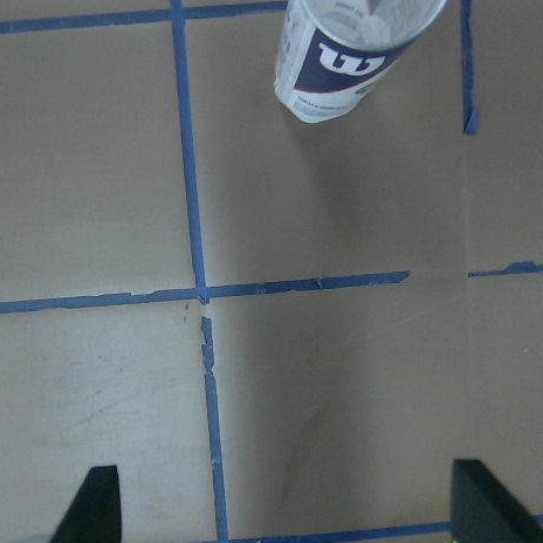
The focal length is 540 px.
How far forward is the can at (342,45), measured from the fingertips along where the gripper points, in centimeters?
Around 12.9 centimeters
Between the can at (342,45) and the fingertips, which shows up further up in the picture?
The can at (342,45)
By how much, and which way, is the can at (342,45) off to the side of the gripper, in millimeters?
39 millimeters to the right
